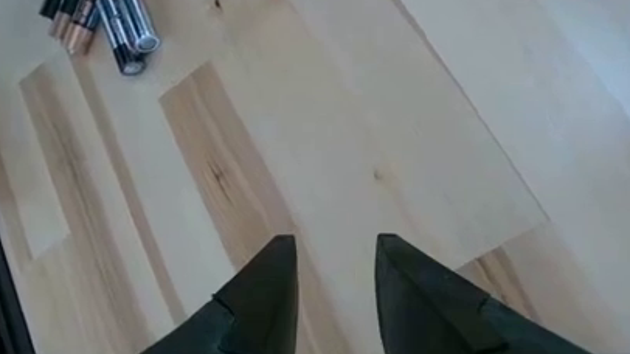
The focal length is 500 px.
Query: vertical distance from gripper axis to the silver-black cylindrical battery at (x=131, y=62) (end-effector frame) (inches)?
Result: Up 0.6 inches
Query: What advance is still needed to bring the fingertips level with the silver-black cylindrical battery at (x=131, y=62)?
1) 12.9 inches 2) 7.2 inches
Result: 2) 7.2 inches
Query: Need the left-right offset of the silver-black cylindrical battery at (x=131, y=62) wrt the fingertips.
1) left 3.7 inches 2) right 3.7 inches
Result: 1) left 3.7 inches
